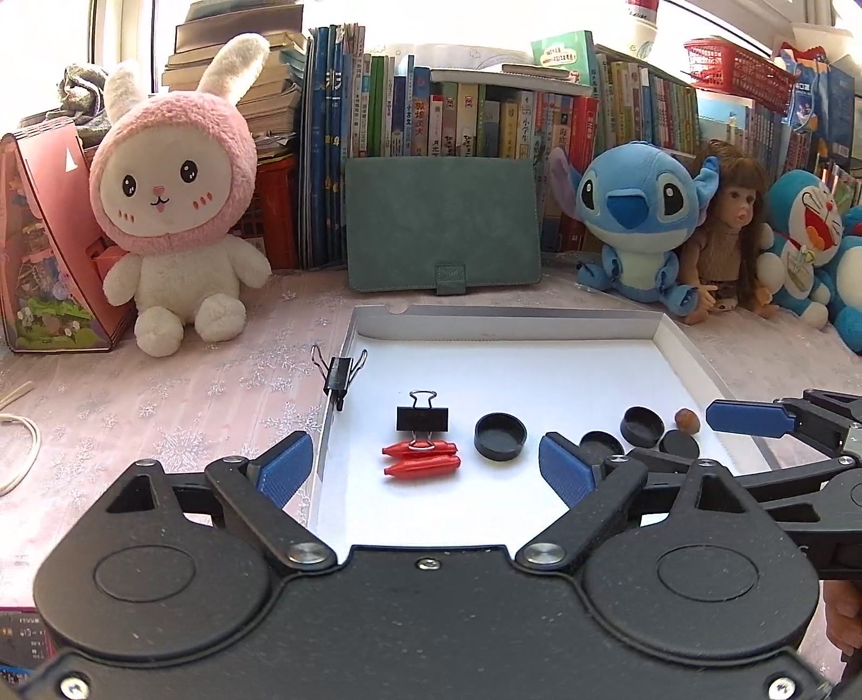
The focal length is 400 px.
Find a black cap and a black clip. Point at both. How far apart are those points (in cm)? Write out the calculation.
Black cap: pixel (500, 436), depth: about 25.8 cm
Black clip: pixel (423, 419), depth: about 25.5 cm
Offset across the image: about 5.2 cm
Depth offset = 25.8 - 25.5 = 0.3 cm
Total distance = sqrt(offset across the image^2 + depth offset^2) = sqrt(5.2^2 + 0.3^2) = 5.2 cm
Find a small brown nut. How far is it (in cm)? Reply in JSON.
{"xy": [688, 420], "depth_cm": 26.0}
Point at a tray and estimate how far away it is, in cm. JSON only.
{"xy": [507, 321], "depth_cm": 35.4}
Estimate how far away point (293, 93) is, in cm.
34.6
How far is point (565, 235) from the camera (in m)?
0.512
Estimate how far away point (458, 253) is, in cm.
43.2
